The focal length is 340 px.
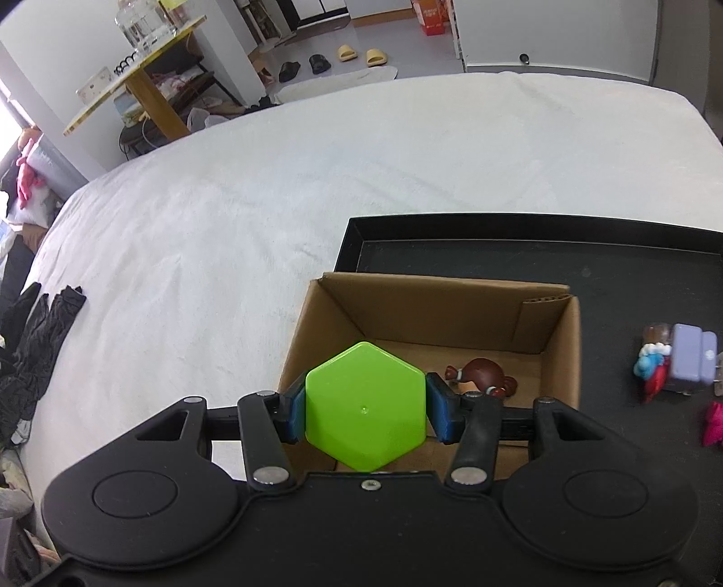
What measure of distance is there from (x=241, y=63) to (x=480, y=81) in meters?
1.549

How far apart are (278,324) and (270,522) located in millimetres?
285

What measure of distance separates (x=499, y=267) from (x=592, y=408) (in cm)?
14.4

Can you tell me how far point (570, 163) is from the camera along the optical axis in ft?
1.053

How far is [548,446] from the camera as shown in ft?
0.207

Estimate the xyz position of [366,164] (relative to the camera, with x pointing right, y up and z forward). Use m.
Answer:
(-0.006, 0.170, 0.403)

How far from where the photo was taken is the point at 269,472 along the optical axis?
5.7 centimetres

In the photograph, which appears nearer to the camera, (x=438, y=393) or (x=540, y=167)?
(x=438, y=393)

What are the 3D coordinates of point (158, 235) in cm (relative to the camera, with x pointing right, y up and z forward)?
(-36.3, 10.7, 48.5)

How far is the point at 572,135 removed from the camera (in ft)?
1.113

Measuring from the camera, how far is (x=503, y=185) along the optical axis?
13.08 inches

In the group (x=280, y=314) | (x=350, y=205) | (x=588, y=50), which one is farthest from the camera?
(x=588, y=50)

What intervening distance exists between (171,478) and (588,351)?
10.86 inches

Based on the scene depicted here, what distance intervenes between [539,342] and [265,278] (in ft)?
0.912

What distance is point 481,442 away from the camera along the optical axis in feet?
0.225

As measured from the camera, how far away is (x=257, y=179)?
463 mm

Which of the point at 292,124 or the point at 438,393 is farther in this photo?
the point at 292,124

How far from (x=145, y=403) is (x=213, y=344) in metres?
0.126

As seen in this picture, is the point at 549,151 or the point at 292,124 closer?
the point at 549,151

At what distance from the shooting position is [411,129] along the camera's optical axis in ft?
1.366

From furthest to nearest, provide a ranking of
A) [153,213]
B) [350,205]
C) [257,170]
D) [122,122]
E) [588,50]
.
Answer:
1. [122,122]
2. [588,50]
3. [153,213]
4. [257,170]
5. [350,205]

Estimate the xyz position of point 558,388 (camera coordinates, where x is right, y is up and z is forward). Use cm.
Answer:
(10.4, -5.0, 16.2)

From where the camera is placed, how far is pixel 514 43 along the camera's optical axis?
41.07 inches
